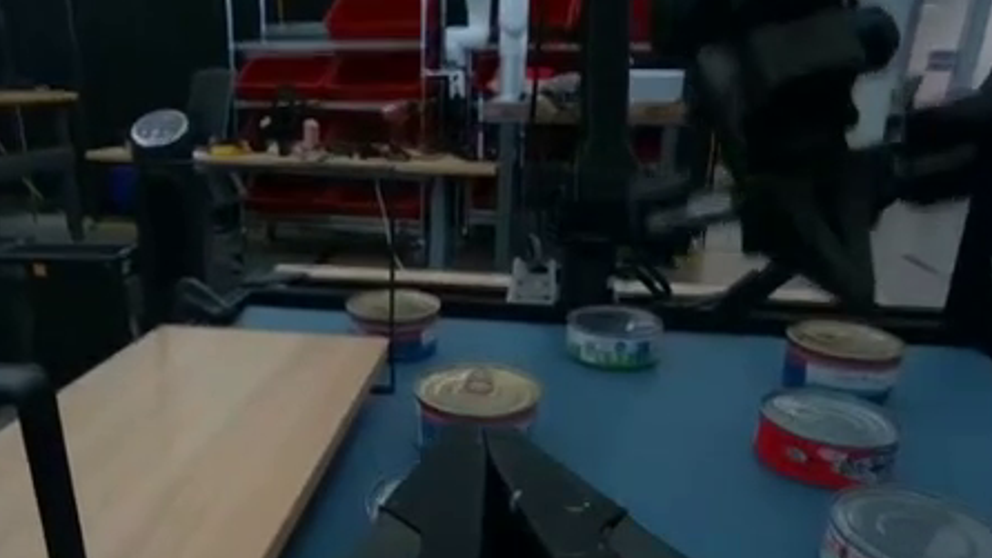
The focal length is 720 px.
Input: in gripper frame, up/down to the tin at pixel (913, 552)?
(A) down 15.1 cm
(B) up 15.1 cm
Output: A
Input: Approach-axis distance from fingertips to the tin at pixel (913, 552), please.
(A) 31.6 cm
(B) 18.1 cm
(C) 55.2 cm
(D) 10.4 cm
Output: B
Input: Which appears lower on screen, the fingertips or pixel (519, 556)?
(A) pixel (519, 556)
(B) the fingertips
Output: A
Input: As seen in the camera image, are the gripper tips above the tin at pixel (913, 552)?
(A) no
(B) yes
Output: B
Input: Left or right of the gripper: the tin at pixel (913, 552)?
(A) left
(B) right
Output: B
